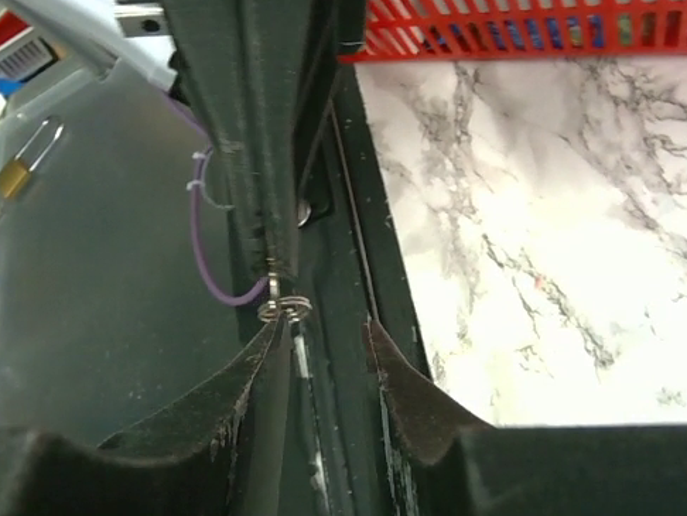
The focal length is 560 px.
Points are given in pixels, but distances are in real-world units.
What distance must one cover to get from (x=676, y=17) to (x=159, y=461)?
1.362ft

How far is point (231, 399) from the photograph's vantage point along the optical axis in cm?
9.0

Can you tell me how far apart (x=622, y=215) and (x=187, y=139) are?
0.447 metres

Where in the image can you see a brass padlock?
[14,173]

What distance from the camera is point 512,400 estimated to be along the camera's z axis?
368 mm

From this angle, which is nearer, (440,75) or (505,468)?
(505,468)

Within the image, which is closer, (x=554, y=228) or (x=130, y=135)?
(x=554, y=228)

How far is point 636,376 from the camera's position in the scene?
0.338 meters

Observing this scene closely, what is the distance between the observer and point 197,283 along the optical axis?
535 millimetres

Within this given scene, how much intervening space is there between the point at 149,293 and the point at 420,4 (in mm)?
372

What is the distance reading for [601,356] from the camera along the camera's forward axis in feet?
1.151

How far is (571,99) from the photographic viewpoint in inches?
16.40

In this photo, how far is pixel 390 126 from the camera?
0.489m

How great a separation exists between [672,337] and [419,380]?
11.96 inches

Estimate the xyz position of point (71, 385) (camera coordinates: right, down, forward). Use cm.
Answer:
(-28.2, 13.2, 57.4)

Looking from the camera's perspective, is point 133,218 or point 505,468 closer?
point 505,468

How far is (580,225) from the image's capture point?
0.384 m

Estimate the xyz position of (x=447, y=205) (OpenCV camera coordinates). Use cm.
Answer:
(8.2, -4.1, 43.8)

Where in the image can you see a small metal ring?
(284,306)
